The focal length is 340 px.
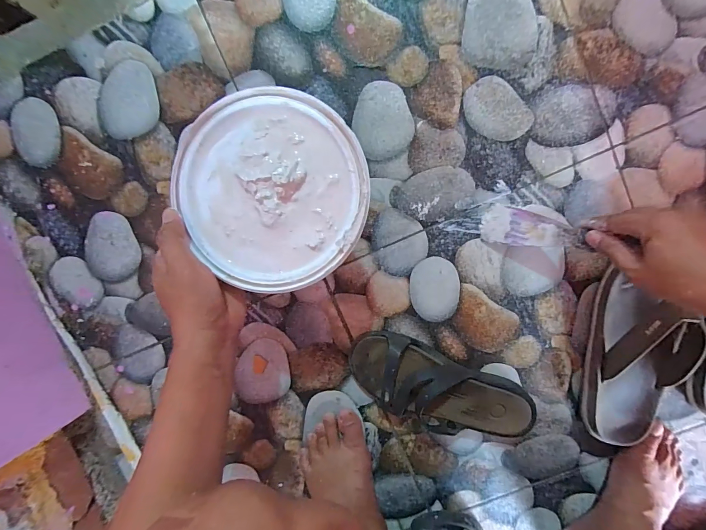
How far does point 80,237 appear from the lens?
473mm

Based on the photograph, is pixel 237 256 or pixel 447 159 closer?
pixel 237 256

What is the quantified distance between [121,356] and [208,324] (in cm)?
28.6

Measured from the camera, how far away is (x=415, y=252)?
45.6cm

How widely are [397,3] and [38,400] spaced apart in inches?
27.44

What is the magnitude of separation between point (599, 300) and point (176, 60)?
0.620 meters

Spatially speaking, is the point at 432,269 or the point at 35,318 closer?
the point at 432,269

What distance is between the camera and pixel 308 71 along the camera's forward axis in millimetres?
432

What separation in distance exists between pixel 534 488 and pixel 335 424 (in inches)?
11.80

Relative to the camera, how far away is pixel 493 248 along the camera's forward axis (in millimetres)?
451

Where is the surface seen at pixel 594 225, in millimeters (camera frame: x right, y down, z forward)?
(261, -43, 373)

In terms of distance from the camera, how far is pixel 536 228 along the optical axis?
1.378 feet

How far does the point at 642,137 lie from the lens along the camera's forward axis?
0.430 m

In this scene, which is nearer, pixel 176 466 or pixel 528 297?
pixel 176 466

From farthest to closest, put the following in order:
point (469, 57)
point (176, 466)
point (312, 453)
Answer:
point (312, 453) > point (469, 57) > point (176, 466)

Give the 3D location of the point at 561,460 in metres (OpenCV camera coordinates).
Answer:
(0.294, 0.276, 0.487)

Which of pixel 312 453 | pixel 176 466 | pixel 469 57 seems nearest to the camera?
pixel 176 466

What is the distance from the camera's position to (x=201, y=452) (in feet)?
1.015

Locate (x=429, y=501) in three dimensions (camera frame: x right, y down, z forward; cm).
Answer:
(11.2, 34.7, 50.5)

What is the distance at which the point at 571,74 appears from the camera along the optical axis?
425 millimetres

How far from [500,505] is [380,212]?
45.8 cm

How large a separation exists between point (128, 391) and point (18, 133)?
380mm

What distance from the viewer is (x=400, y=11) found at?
42.4 cm
